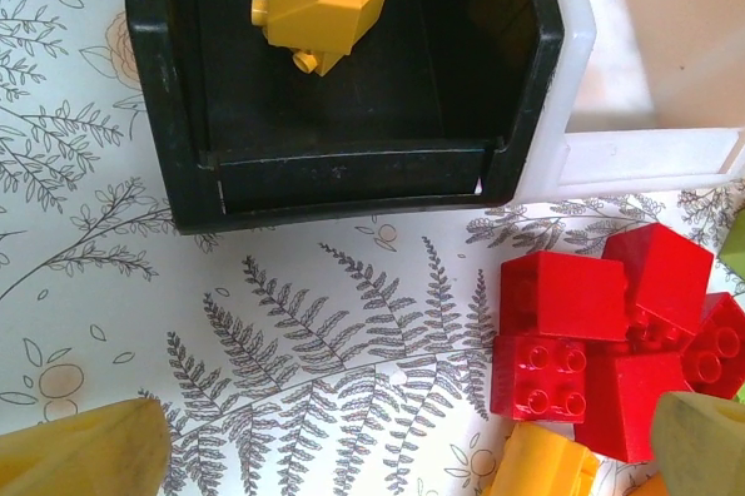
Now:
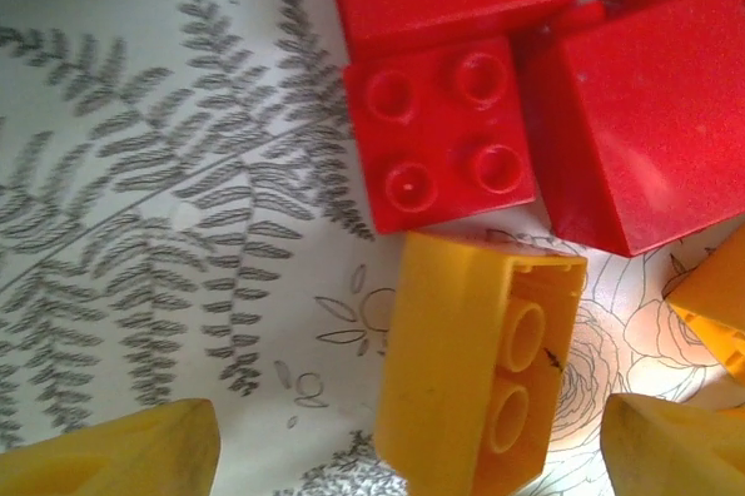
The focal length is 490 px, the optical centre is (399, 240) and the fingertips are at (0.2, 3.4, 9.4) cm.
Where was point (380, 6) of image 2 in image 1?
[552, 319]
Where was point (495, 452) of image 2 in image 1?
out of view
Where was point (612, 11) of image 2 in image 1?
[632, 350]
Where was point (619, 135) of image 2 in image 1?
[630, 405]
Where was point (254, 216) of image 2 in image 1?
[433, 388]
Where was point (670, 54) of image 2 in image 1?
[653, 376]
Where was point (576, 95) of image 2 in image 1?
[616, 382]
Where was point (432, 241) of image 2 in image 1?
[544, 430]
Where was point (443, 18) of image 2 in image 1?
[573, 335]
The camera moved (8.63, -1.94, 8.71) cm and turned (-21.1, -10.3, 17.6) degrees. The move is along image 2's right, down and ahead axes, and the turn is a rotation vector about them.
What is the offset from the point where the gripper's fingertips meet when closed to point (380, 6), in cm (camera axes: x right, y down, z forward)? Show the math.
In image 1: (552, 319)
Lens distortion: small
With the camera's turn undone = (552, 319) rotated by (21.1, 10.3, -17.6) degrees = (651, 67)
Shift in x = 651 − 380 = 271 px
Pixels from centre = 651 − 399 = 252 px
Depth = (focal length × move right − pixels from centre × move ahead) / shift = (490 × 8.63 − 252 × 8.71) / 271 = (4228.7 − 2194.92) / 271 = 2033.78 / 271 = 7.5 cm
Right of the camera = (x − centre x) × depth / focal length = (380 − 399) × 7.5 / 490 = -0.3 cm
Down from the camera = (y − centre y) × depth / focal length = (6 − 240) × 7.5 / 490 = -3.6 cm
From the fingertips = (right, down, depth) − fingertips = (-0.3, -3.6, 7.5) − (0.2, 3.4, 9.4) = (-0.5, -7.0, -1.9) cm
Between the fingers? no
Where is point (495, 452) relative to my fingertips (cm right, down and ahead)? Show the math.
In image 1: out of view, so can't triangulate
Estimated depth ≈ 9.3 cm
Right of the camera = (x − centre x) × depth / focal length = (495 − 399) × 9.3 / 490 = 1.8 cm
Down from the camera = (y − centre y) × depth / focal length = (452 − 240) × 9.3 / 490 = 4.0 cm
From the fingertips = (right, down, depth) − fingertips = (1.8, 4.0, 9.3) − (0.2, 3.4, 9.4) = (1.6, 0.6, -0.1) cm
Between the fingers? yes
